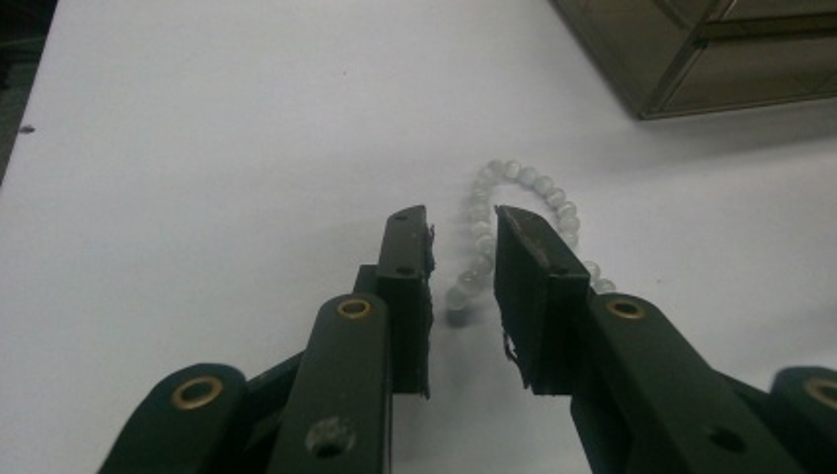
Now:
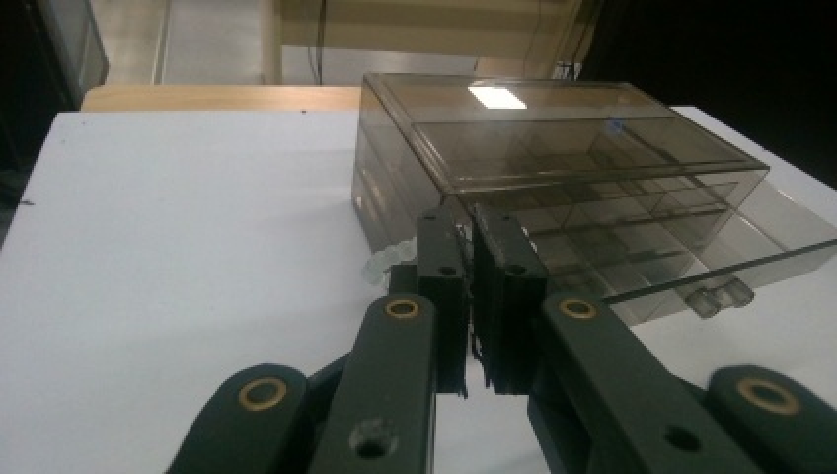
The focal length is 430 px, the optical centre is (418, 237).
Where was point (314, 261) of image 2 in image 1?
[476, 23]
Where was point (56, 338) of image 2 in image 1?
[143, 100]
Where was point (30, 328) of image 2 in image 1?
[110, 87]
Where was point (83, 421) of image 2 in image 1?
[193, 202]
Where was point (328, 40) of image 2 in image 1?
out of view
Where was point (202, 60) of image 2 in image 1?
out of view
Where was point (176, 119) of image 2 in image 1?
out of view
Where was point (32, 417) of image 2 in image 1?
[128, 192]
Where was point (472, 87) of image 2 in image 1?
out of view
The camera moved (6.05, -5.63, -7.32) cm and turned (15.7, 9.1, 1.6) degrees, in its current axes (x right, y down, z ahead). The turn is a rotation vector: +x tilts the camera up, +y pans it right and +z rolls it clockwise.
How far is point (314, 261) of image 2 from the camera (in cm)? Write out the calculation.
Same point in image 1: (476, 23)
Lens distortion: small
With the camera's turn undone = (476, 23) rotated by (-15.7, -9.1, -1.6) degrees = (401, 156)
Parallax in y = 156 - 261 = -105 px
Pixels from centre = 156 - 237 = -81 px
Depth = (focal length * move down - pixels from centre * move ahead) / parallax = (430 * (-5.63) - (-81) * (-7.32)) / (-105) = (-2420.9 - 592.92) / (-105) = -3013.82 / (-105) = 28.7 cm
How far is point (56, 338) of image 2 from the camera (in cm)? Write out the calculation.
Same point in image 1: (143, 100)
Lens distortion: small
With the camera's turn undone = (143, 100) rotated by (-15.7, -9.1, -1.6) degrees = (50, 223)
Parallax in y = 223 - 338 = -115 px
Pixels from centre = 223 - 237 = -14 px
Depth = (focal length * move down - pixels from centre * move ahead) / parallax = (430 * (-5.63) - (-14) * (-7.32)) / (-115) = (-2420.9 - 102.48) / (-115) = -2523.38 / (-115) = 21.9 cm
